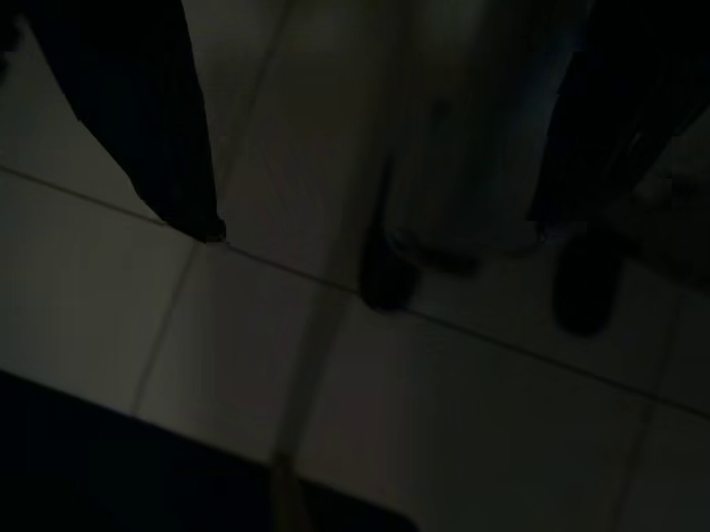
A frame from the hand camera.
What's the length of the vector from the point at (402, 516) to the point at (701, 409) (millimetres)?
375

Compute the depth of the point at (280, 430) in camera coordinates. [millimetres]
624

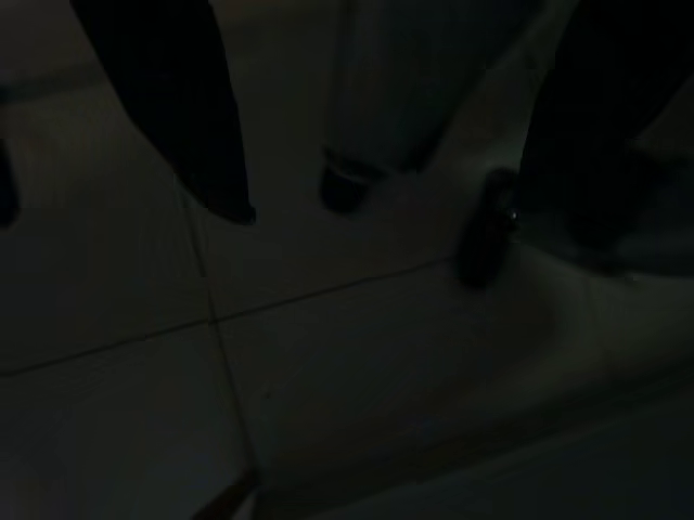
What's the length of the vector from the point at (248, 468) to the point at (252, 457) (millimetres)?
17

Compute the depth of the point at (252, 457) in camera coordinates. [millimetres]
640

